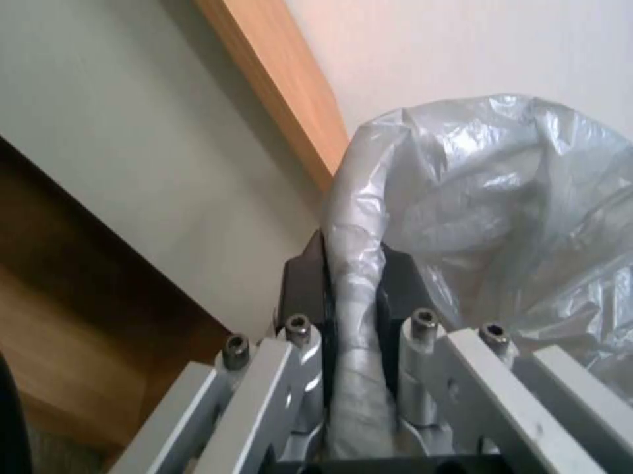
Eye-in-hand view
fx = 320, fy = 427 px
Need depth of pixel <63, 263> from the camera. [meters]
It's roughly 0.418 meters from the lens.

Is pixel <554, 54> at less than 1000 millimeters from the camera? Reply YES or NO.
YES

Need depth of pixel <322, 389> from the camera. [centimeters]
Its depth is about 9.6 centimeters.

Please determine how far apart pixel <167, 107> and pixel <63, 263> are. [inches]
~12.7 inches

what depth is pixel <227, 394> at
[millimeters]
Roughly 86 millimeters from the viewpoint.

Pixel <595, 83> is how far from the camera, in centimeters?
Approximately 62.7 centimeters.

